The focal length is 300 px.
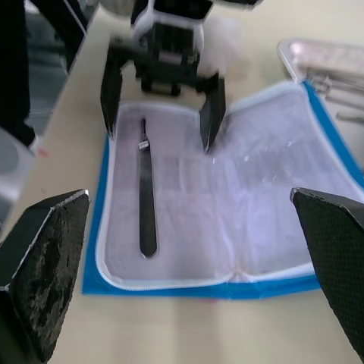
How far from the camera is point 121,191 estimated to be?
207 millimetres

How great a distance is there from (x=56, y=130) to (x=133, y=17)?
0.130 m

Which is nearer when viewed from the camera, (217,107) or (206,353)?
(206,353)

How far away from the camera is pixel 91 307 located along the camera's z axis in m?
0.162

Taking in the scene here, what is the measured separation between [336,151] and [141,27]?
0.181 meters

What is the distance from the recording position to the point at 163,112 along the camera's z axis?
0.270 m

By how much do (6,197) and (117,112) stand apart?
22.4cm

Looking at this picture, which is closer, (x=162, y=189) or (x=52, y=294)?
(x=52, y=294)

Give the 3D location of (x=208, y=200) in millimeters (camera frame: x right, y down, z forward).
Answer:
(19, 13, 216)

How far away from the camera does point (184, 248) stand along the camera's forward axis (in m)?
0.189

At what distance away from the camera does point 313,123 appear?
0.237 metres

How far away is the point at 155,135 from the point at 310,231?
17.7 cm

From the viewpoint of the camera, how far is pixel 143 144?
240 millimetres

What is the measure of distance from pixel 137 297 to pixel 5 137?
32.2 centimetres

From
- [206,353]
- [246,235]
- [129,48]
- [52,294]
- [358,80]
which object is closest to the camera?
[52,294]

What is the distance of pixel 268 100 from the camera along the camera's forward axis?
0.273 m

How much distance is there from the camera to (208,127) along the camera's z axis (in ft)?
0.813

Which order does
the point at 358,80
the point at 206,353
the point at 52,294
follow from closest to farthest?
the point at 52,294 → the point at 206,353 → the point at 358,80

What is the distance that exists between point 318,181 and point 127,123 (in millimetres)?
154

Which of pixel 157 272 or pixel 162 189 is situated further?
pixel 162 189

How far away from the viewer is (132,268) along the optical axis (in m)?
0.174

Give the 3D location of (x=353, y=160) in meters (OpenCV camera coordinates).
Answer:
(0.117, -0.015, 0.209)

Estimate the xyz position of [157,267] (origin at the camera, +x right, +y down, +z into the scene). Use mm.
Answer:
(-14, 51, 178)
